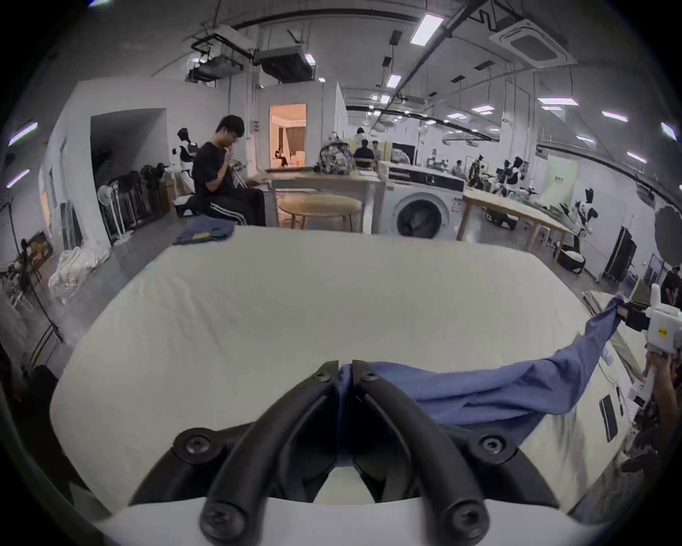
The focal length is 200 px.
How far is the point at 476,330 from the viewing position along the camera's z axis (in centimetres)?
44.6

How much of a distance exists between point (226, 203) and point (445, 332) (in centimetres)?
157.8

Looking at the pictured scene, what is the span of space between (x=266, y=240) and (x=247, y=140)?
5641mm

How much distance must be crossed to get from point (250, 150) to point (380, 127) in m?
4.701

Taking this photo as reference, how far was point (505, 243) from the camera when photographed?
278.5cm

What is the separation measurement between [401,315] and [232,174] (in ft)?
5.640

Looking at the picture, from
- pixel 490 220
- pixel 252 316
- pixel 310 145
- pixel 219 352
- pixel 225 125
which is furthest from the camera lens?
pixel 310 145

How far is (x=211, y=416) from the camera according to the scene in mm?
246

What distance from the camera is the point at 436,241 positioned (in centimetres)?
90.0

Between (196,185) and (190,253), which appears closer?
(190,253)

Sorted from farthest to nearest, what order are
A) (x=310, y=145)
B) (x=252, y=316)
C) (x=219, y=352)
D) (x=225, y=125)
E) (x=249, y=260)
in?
(x=310, y=145) > (x=225, y=125) > (x=249, y=260) > (x=252, y=316) > (x=219, y=352)

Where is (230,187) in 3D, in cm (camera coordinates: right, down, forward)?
(-92.1, -71.5, 142.9)

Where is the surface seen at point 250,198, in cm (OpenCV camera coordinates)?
(-86.2, -71.3, 172.4)

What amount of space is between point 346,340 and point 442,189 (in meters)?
1.288

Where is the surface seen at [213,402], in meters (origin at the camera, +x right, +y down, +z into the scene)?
(-0.230, 0.233, 0.267)

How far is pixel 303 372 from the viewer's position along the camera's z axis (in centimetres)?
35.3

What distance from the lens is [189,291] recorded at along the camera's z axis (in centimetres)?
48.6

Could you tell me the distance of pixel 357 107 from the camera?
584.8cm

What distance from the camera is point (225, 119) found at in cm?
110.1

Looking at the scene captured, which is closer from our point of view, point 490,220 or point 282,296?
point 282,296

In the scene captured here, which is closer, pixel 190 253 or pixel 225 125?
pixel 190 253

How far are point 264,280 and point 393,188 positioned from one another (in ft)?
3.550

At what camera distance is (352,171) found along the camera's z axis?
4.803 feet
